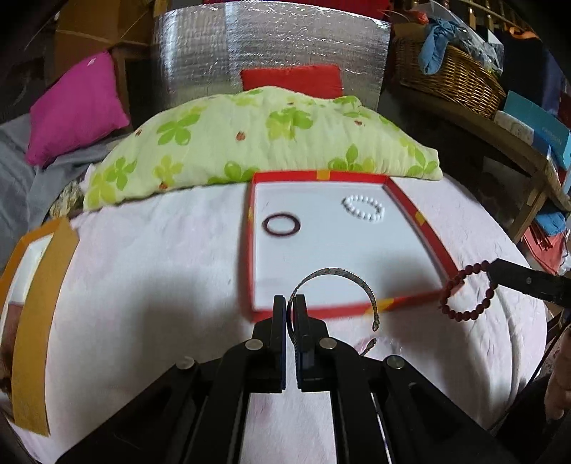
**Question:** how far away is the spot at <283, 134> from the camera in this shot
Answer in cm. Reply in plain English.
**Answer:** The distance between the lens and the spot at <283, 134> is 38.6 cm.

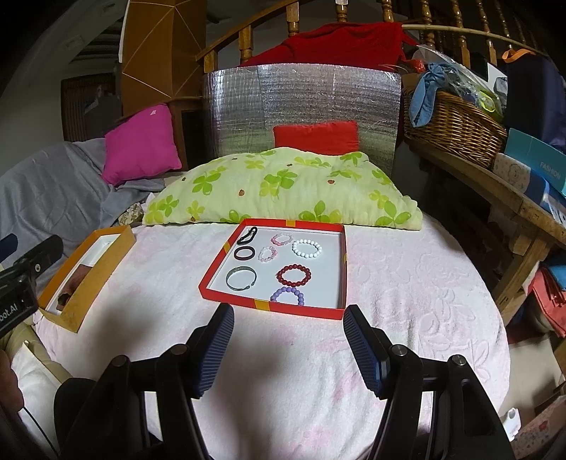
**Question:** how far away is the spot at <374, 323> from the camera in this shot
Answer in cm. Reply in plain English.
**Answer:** The distance between the lens and the spot at <374, 323> is 34.0 cm.

